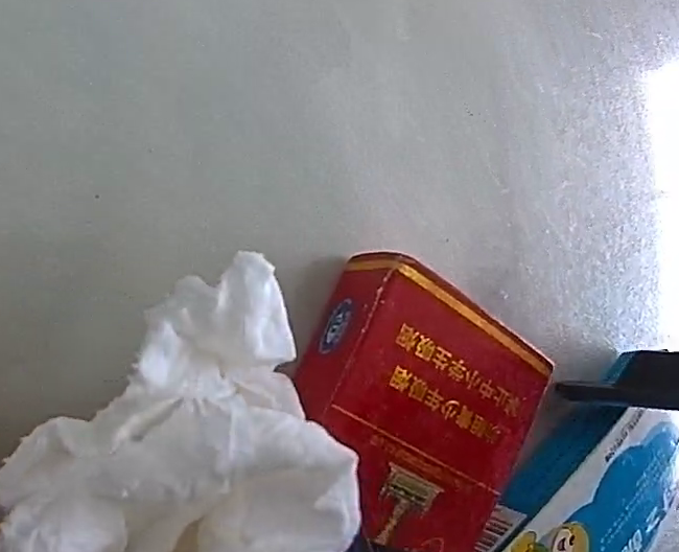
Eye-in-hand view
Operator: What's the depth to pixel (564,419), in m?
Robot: 0.19 m
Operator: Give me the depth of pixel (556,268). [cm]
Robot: 19 cm
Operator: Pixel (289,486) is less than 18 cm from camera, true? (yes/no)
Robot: yes
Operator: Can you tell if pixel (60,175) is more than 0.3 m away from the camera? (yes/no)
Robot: no
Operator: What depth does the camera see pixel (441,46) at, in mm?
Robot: 171 mm
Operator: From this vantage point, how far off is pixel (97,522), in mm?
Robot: 79 mm
